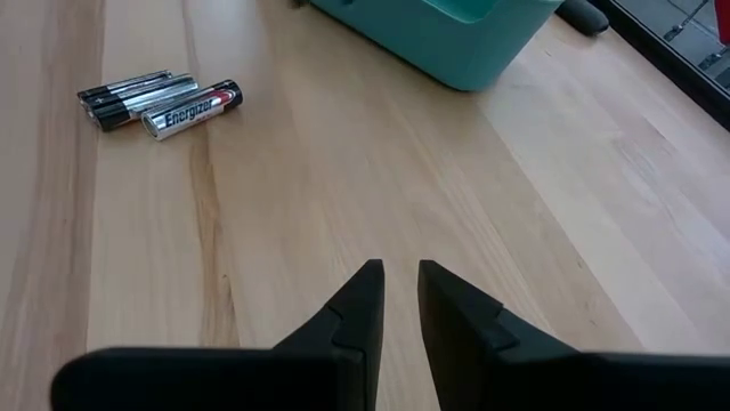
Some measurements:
If you covered the left half of this photo with your hand, would most of the silvery battery @ x=115, y=109 still be visible?
A: yes
B: no
B: no
Reading the photo right to left like a line of Arabic text, do you come to the silvery battery @ x=115, y=109 before or after the photo's centre?
A: before
B: after
B: after
